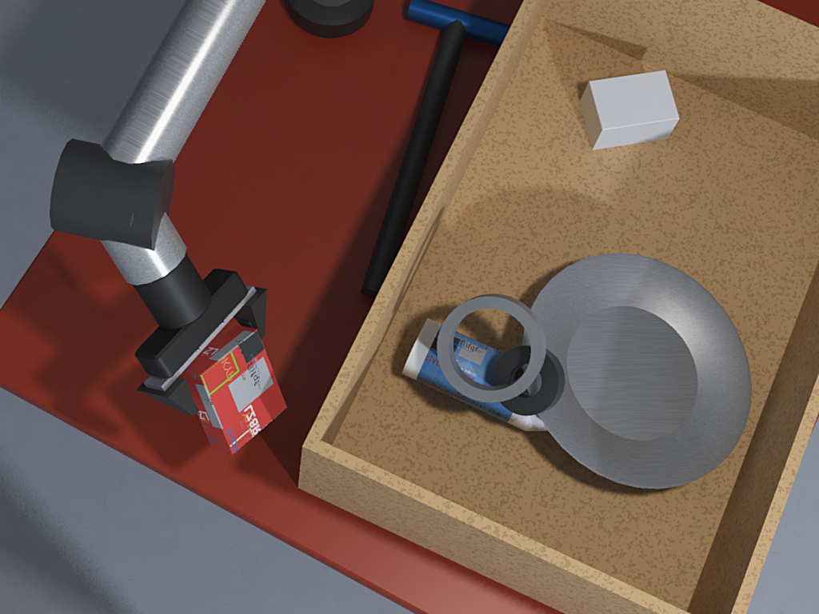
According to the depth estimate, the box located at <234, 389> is 124 cm from the camera.
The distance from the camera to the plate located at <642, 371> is 141 cm.
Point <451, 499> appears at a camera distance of 139 cm.
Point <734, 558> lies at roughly 128 cm from the camera.
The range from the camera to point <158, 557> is 223 cm.
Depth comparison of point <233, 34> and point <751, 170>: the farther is point <751, 170>.
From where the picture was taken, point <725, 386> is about 142 cm away.
